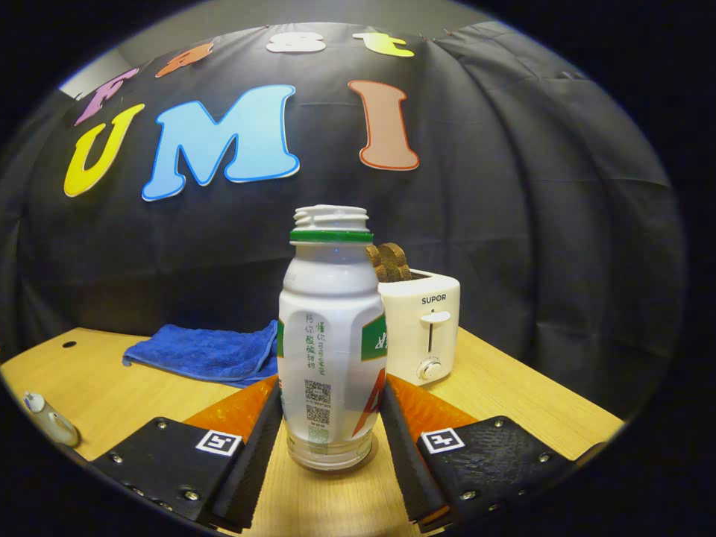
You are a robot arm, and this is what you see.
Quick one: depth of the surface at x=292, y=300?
about 9.5 cm
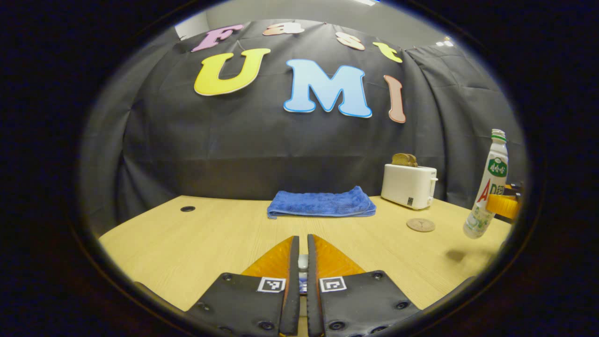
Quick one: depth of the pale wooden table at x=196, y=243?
about 24.8 cm
